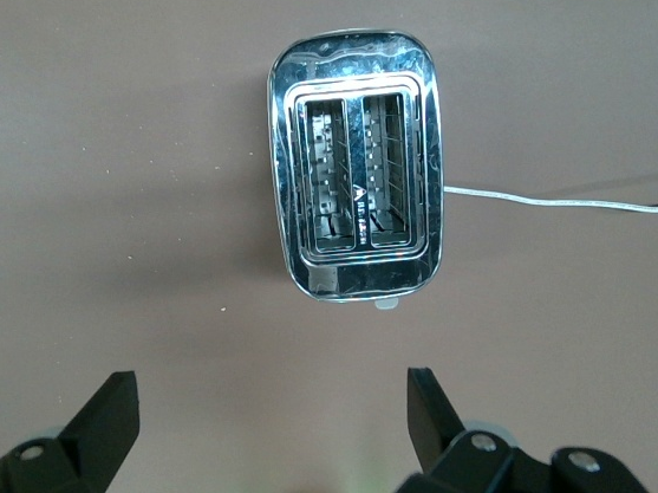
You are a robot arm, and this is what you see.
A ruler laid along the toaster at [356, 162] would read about 24 centimeters.
